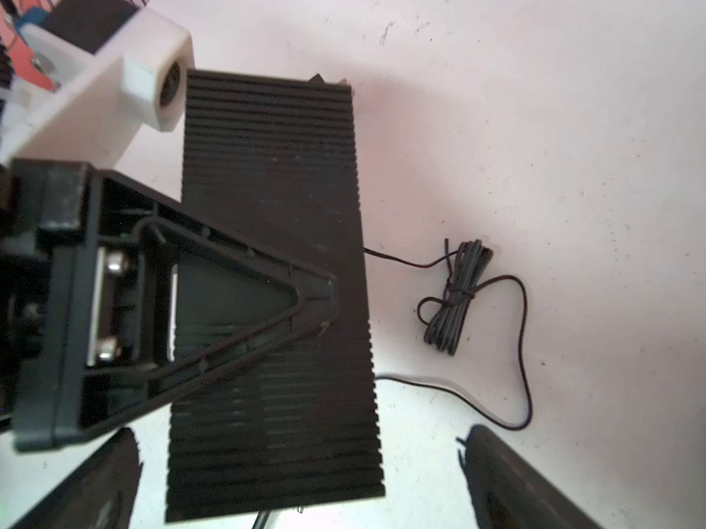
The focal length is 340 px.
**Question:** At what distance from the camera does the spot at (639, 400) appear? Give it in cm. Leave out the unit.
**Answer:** 19.0

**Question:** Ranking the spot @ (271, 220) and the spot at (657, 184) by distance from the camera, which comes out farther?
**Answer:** spot at (657, 184)

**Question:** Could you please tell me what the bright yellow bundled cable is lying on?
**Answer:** The bundled cable is black; it's on a white surface.

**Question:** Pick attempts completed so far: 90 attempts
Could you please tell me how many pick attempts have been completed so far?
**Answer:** So far, 90 pick attempts have been completed.

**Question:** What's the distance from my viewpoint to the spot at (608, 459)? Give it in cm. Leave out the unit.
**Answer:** 18.6

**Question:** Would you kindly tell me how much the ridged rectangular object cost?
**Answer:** I'm afraid the photo can't show what the ridged rectangular object cost.

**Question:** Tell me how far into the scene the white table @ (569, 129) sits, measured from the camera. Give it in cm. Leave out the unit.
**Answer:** 23.1

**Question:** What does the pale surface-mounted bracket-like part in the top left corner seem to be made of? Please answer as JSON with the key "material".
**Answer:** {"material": "plastic"}

